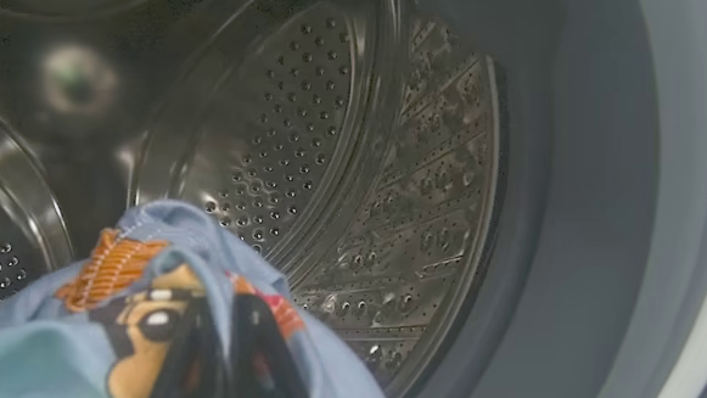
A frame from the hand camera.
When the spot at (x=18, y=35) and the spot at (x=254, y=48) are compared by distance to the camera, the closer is the spot at (x=18, y=35).
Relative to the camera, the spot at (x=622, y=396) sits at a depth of 19.6 centimeters.
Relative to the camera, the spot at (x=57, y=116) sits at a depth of 42.6 centimeters.
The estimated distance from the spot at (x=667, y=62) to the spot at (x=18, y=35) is 40.4 centimeters.
